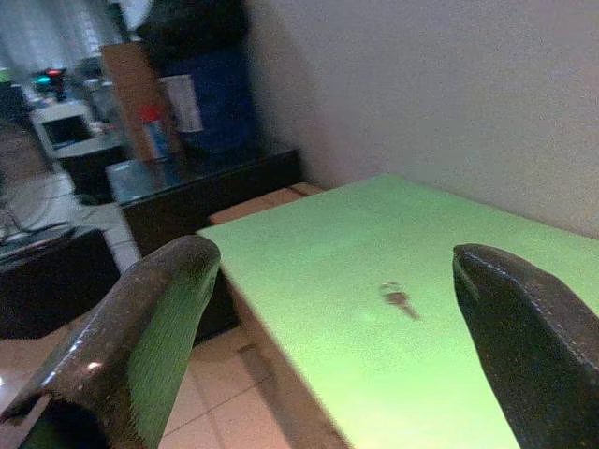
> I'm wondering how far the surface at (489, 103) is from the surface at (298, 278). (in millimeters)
389
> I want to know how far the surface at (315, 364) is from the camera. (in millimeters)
403
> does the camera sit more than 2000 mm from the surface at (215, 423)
no
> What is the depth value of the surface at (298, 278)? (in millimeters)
540
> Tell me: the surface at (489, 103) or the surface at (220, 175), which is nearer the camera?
surface at (489, 103)
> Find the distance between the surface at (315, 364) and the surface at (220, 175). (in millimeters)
700
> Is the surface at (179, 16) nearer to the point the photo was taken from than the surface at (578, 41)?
no
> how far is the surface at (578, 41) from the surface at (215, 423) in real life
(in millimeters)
1032
